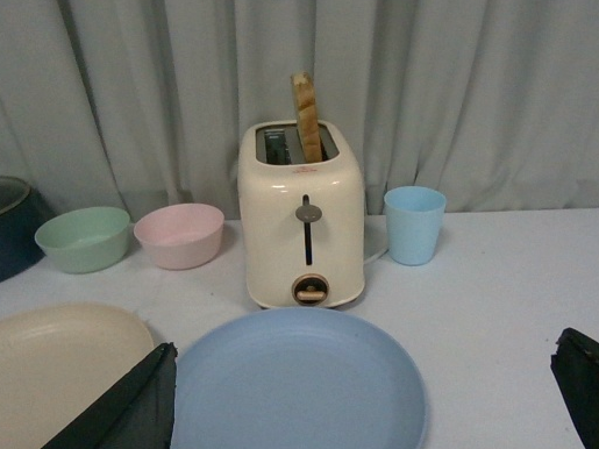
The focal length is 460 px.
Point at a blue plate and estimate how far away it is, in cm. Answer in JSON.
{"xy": [301, 407], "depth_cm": 40.3}
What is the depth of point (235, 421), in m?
0.391
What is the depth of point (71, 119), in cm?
61.8
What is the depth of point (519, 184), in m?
0.699
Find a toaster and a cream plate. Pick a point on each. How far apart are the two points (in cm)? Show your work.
Toaster: at (301, 207), depth ~ 43.4 cm
Cream plate: at (14, 380), depth ~ 43.9 cm
Offset across the image ~ 32.1 cm
Depth offset = 43.9 - 43.4 = 0.5 cm
Distance = sqrt(offset across the image**2 + depth offset**2) = sqrt(32.1**2 + 0.5**2) = 32.1 cm
